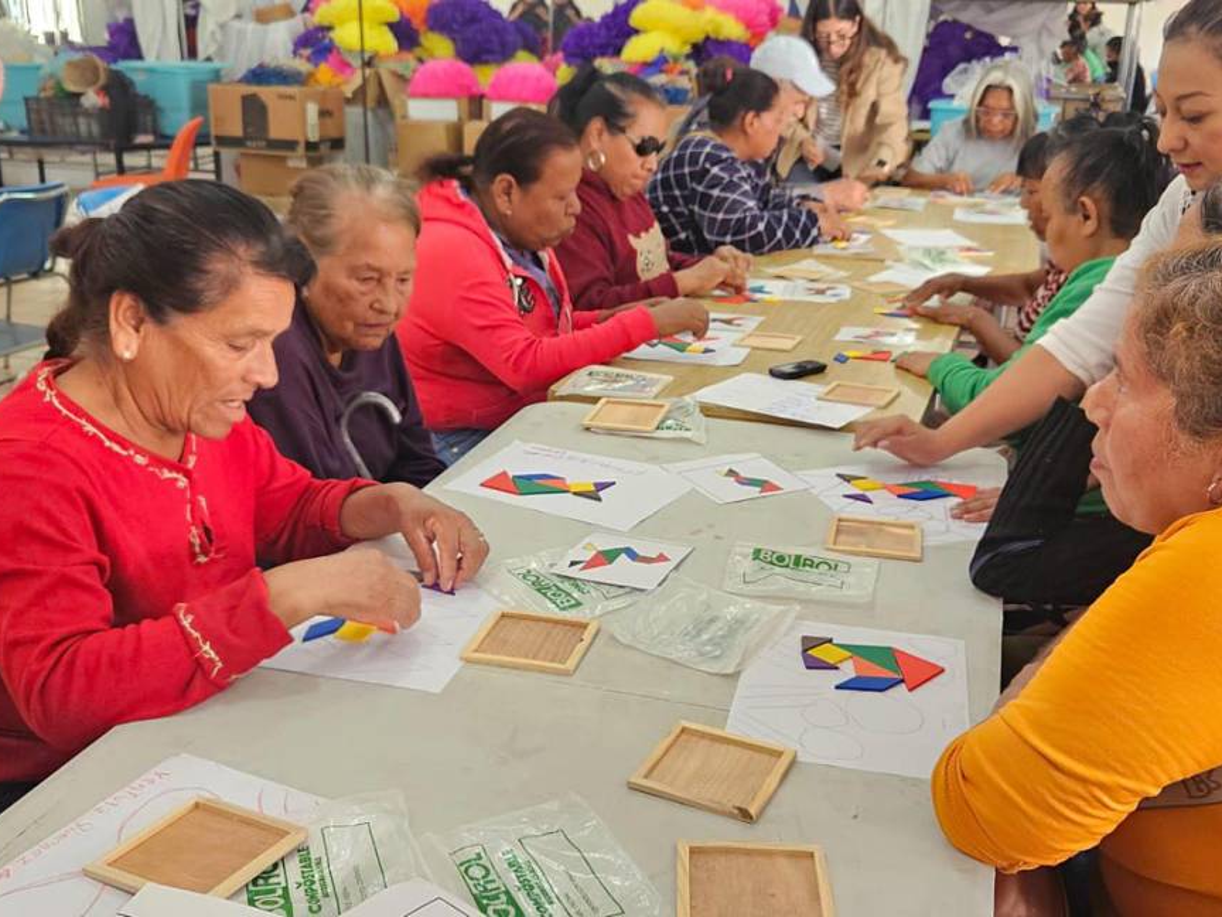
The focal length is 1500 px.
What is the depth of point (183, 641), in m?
1.60
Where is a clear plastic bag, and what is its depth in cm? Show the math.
Position in the image: (702, 626)
Edge pixels: (607, 624), (784, 627)
Apparent size = sqrt((784 - 607)**2 + (627 - 624)**2) = 177 px
True size ~ 21.6 cm
Depth = focal length * true size / apparent size = 1500 * 21.6 / 177 = 183.1 cm
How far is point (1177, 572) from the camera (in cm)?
137.5
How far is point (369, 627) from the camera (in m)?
1.78
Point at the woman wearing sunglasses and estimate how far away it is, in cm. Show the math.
Position in the image: (623, 201)
Edge pixels: (589, 64), (652, 297)
Apparent size = sqrt((652 - 589)**2 + (297 - 64)**2) = 241 px
True size ~ 59.0 cm
Depth = focal length * true size / apparent size = 1500 * 59.0 / 241 = 367.2 cm
